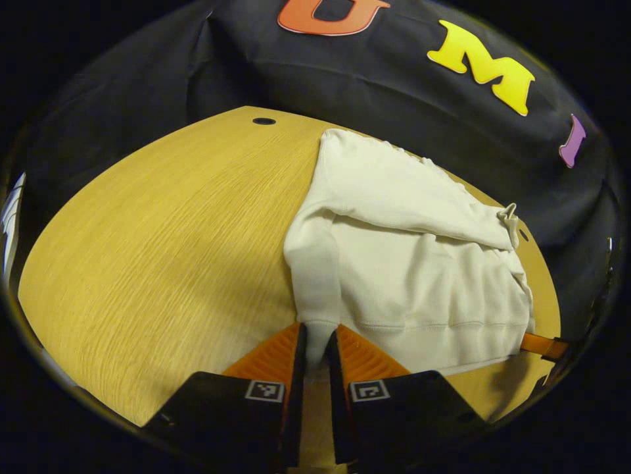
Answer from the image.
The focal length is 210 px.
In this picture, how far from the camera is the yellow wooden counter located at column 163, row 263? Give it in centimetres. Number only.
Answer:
13.6
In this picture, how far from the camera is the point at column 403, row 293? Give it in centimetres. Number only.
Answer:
16.3
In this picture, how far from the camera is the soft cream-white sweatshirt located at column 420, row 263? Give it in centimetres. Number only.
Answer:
18.3
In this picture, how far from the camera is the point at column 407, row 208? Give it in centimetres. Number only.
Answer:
23.6
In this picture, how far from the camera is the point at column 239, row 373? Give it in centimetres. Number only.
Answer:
7.5
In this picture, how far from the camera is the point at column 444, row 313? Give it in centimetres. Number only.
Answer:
15.0
